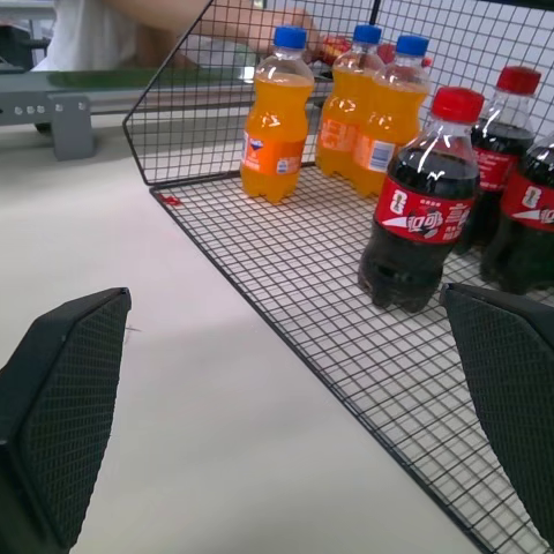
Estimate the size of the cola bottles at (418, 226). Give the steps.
Actual span ≈ 15.8 cm
Edge pixels: (395, 304), (460, 88)
Apparent span = sqrt((460 - 395)^2 + (304 - 88)^2) = 226 px
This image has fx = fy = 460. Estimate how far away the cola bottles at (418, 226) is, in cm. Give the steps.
Distance = focal length * actual span / apparent span = 460 * 15.8 / 226 = 32.2 cm
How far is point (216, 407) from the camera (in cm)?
25.8
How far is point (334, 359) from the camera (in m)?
0.30
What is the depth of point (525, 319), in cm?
7.5
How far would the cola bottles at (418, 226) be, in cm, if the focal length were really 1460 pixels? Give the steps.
Distance = focal length * actual span / apparent span = 1460 * 15.8 / 226 = 102.1 cm
